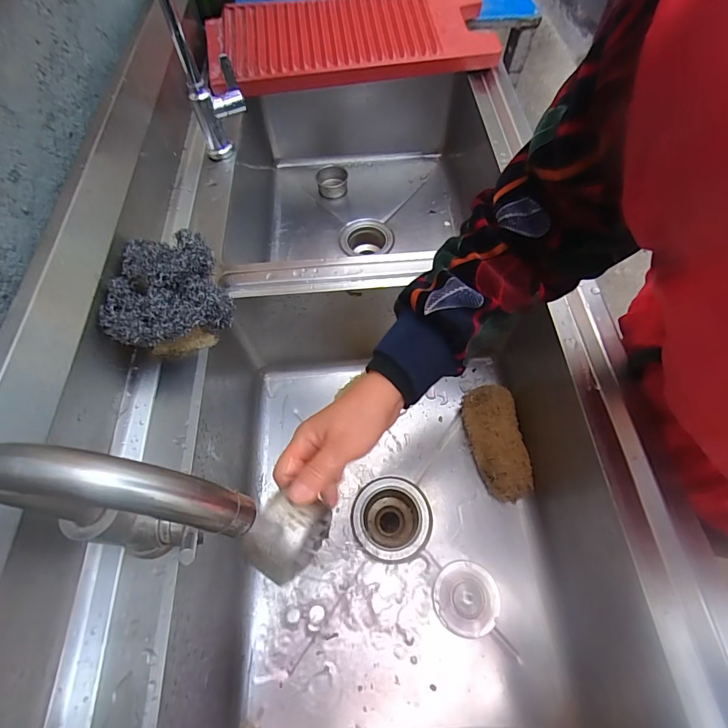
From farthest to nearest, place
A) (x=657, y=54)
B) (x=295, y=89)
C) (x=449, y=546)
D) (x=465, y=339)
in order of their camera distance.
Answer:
(x=295, y=89), (x=449, y=546), (x=465, y=339), (x=657, y=54)

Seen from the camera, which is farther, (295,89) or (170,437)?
(295,89)

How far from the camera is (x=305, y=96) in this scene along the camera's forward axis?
77.7 cm

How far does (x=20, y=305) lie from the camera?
35.1 cm

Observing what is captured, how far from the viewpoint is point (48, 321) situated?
36.0 centimetres

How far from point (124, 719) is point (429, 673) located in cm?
33.8

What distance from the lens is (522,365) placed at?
2.040 feet

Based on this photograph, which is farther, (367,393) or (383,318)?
(383,318)

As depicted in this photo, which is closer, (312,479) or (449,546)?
(312,479)

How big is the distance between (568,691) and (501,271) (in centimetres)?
49.2

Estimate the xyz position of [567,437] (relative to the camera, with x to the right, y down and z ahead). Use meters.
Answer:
(0.299, 0.105, 0.608)

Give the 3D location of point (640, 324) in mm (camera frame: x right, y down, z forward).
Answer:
(297, -44, 439)

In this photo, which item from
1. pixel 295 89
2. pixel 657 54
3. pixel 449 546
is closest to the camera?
pixel 657 54

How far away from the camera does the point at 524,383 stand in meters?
0.626

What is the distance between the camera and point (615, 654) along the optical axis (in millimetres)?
499

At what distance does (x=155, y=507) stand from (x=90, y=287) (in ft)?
0.991

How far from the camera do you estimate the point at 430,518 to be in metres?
0.601

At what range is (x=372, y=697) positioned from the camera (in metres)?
0.508

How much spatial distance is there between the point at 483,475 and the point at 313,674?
32.8 cm

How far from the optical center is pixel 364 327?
61.4cm

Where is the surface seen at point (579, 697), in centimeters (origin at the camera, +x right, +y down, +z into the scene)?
(24.6, 37.9, 48.6)

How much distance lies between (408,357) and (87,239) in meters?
0.344

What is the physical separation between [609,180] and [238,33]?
0.851 meters
